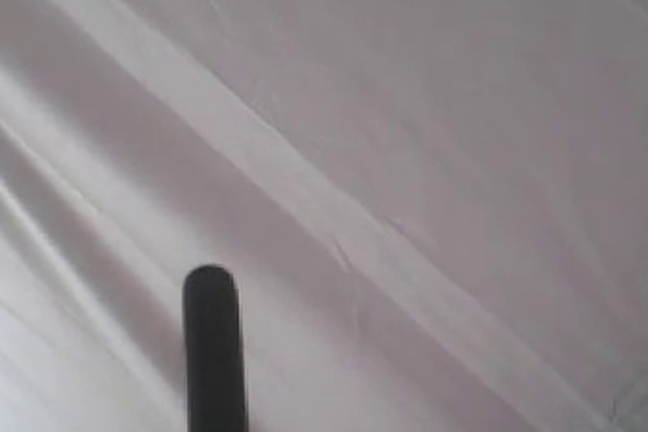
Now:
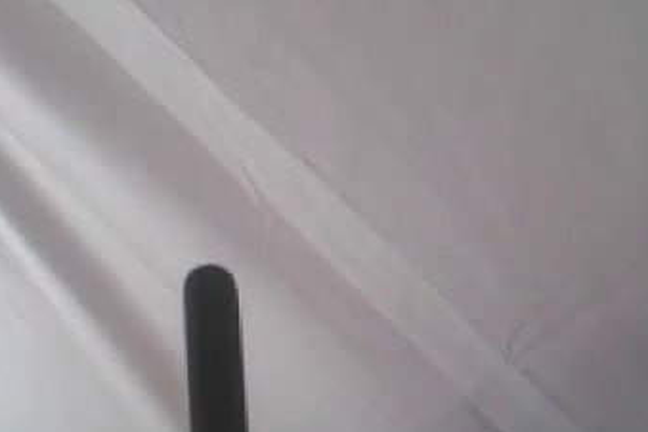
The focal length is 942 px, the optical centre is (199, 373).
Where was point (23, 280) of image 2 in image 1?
[108, 352]
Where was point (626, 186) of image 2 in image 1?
out of view
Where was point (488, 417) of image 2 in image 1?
out of view
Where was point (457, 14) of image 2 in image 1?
[556, 74]
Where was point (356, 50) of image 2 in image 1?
[450, 115]
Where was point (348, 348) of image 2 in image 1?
[443, 414]
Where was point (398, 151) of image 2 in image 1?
[495, 213]
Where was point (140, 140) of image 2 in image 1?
[228, 212]
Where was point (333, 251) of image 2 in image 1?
[427, 315]
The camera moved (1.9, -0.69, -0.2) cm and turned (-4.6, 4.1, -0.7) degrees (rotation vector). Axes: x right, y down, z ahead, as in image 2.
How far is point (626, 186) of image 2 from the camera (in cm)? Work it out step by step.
Same point in image 1: out of view, so can't triangulate
Depth ≈ 53.7 cm
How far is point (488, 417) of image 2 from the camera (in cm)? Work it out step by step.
Same point in image 1: out of view, so can't triangulate
Depth ≈ 74.3 cm
